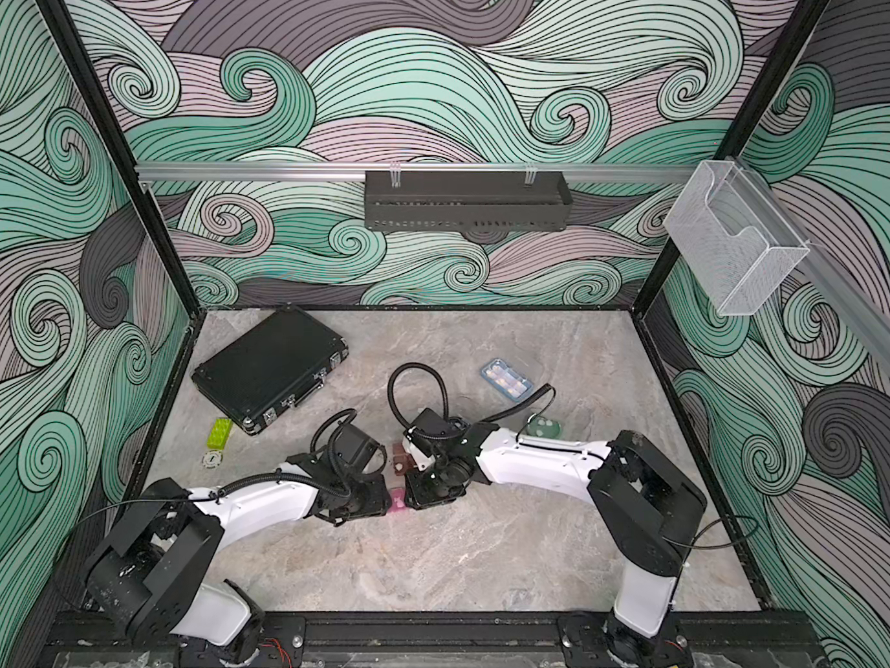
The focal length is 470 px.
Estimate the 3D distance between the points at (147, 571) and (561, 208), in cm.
90.1
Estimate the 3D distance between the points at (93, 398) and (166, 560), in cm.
57.7
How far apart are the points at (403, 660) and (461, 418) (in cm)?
45.1
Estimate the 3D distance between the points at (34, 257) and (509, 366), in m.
0.925
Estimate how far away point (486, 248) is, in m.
1.151
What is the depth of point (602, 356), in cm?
114.0
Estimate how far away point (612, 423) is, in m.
1.020
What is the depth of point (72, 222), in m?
0.823
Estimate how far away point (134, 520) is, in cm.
45.8
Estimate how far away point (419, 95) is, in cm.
87.0
